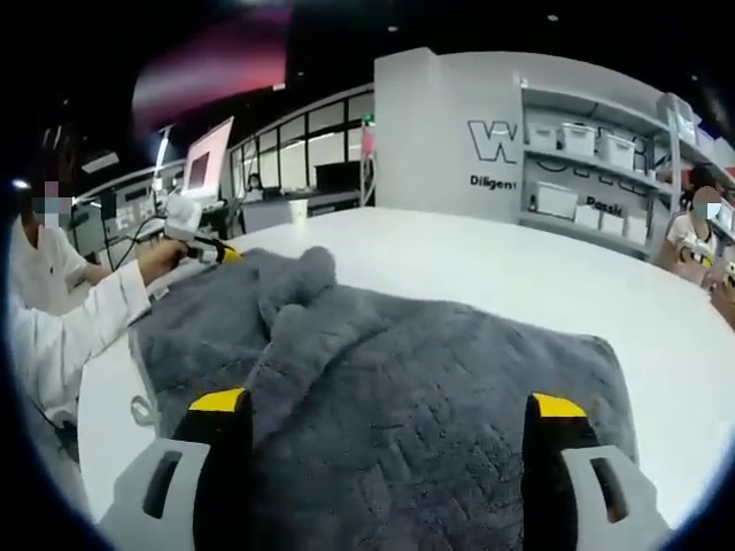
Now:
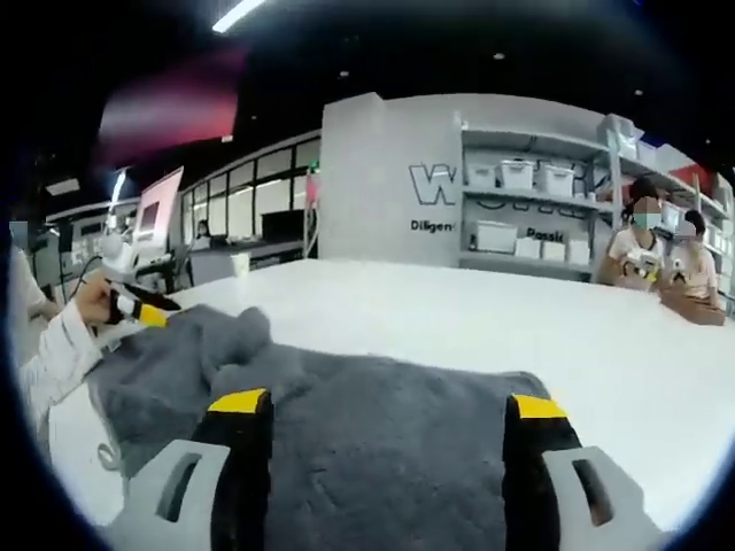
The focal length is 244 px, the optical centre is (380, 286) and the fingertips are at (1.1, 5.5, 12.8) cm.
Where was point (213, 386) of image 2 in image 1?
[273, 328]
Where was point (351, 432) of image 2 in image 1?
[430, 381]
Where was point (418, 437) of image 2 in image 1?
[498, 393]
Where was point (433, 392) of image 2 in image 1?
[511, 345]
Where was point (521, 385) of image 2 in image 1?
[596, 351]
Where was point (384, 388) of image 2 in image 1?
[462, 337]
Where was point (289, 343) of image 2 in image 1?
[357, 286]
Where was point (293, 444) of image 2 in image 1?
[365, 390]
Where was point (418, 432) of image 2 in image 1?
[498, 387]
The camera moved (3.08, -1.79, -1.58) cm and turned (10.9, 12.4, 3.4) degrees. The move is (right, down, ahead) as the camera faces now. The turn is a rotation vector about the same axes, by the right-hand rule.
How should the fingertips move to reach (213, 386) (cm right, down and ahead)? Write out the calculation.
Match in image 1: (273, 328)
Lens distortion: too large to triangulate
Depth by eye ≈ 19.7 cm
Right of the camera ≈ -17.8 cm
Down from the camera ≈ 10.6 cm
From the fingertips = (right, down, depth) − fingertips = (-17.8, 10.6, 19.7) − (1.1, 5.5, 12.8) = (-18.9, 5.1, 6.9) cm
Between the fingers? no
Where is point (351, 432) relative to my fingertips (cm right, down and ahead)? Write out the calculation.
Match in image 1: (430, 381)
Lens distortion: too large to triangulate
Depth by eye ≈ 17.7 cm
Right of the camera ≈ -2.4 cm
Down from the camera ≈ 12.3 cm
From the fingertips = (right, down, depth) − fingertips = (-2.4, 12.3, 17.7) − (1.1, 5.5, 12.8) = (-3.5, 6.8, 4.9) cm
Between the fingers? no
